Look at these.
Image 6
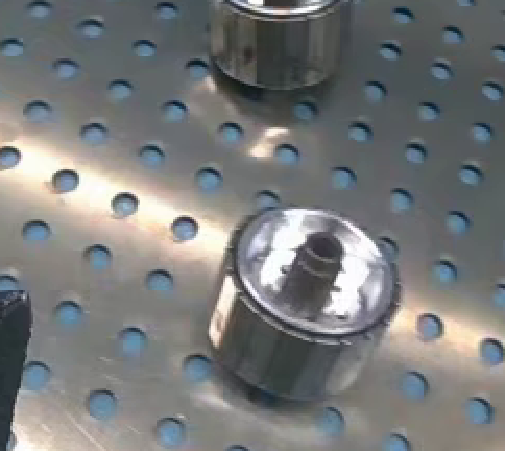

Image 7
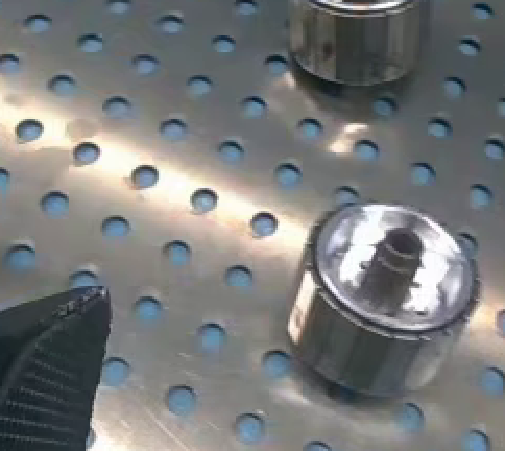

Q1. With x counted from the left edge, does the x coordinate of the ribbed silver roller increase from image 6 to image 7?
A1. yes

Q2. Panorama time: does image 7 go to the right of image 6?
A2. no

